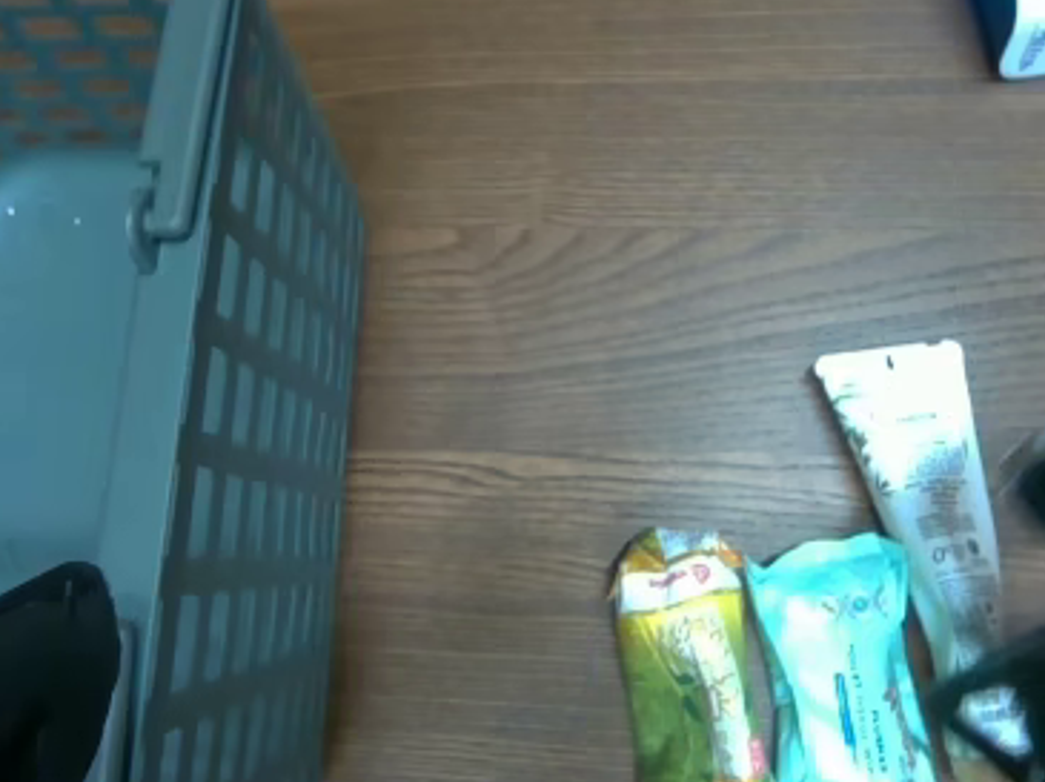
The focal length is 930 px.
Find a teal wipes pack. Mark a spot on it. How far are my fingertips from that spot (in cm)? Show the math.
Where the fingertips would meet: at (582, 618), depth ≈ 9.5 cm
Teal wipes pack: at (831, 588), depth ≈ 42.9 cm
Ahead = object depth - fingertip depth = 42.9 - 9.5 = 33.4 cm
Right of the fingertips ≈ 11.2 cm
Down from the fingertips ≈ 10.5 cm
Distance = √(ahead² + right² + down²) = √(33.4² + 11.2² + 10.5²) = 36.8 cm
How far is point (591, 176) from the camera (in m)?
0.52
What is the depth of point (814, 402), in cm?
48.0
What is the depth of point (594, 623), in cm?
45.8
